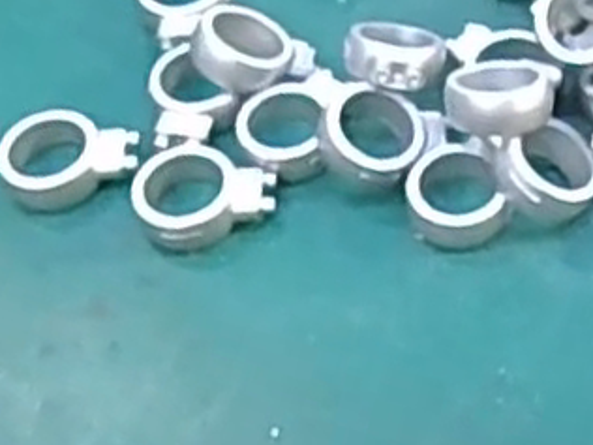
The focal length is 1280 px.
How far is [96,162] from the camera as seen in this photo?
33.3 centimetres

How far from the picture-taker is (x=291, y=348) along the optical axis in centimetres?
30.1

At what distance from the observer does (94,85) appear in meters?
0.355

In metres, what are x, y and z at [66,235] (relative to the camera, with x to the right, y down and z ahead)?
(-0.056, 0.003, 0.334)

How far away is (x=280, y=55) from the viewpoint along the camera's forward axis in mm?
340

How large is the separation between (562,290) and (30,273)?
0.130 meters

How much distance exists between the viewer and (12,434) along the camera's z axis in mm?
300

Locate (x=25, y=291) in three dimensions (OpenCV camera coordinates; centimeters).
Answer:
(-6.4, 1.6, 32.5)

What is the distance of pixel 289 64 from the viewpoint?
339 millimetres

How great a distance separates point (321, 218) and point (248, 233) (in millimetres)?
18

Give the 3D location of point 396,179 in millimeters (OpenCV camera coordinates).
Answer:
(25, -11, 314)

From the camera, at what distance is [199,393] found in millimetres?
301

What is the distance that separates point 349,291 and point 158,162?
0.201ft

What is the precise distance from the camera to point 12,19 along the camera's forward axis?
0.383 m

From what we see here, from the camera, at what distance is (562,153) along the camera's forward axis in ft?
1.009
